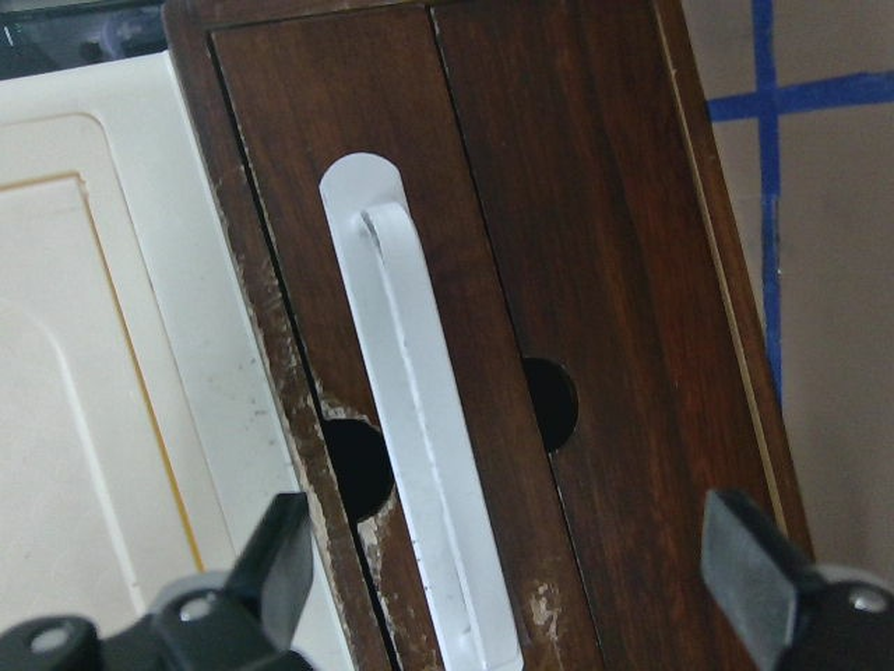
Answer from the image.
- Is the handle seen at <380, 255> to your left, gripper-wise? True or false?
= True.
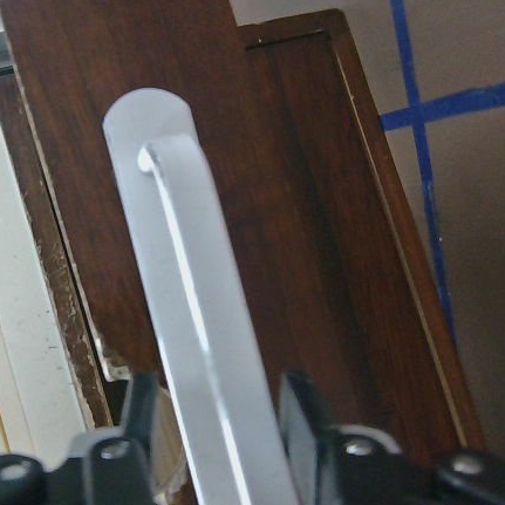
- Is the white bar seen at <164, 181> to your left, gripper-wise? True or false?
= True.
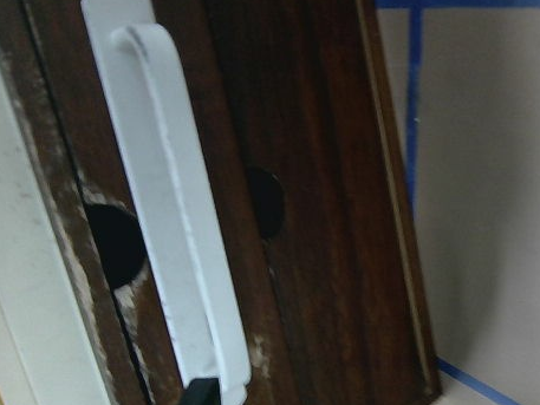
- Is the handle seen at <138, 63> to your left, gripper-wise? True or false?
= True.
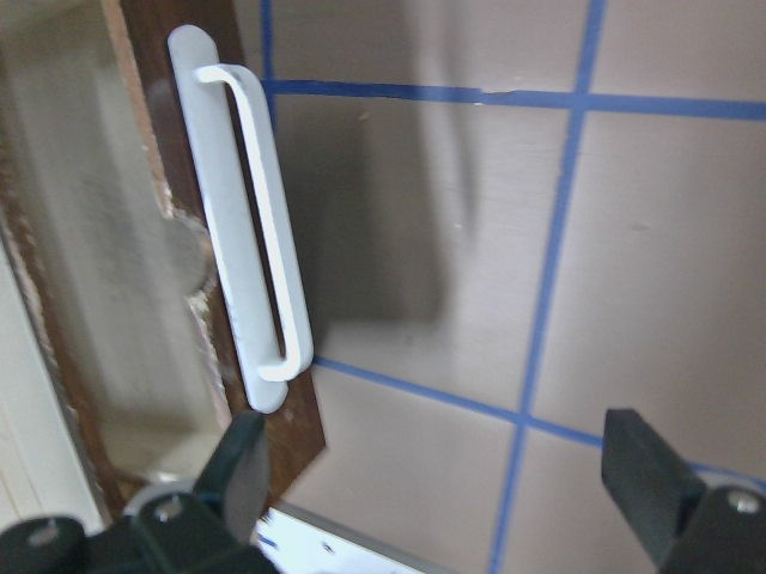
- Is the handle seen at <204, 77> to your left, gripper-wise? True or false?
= True.
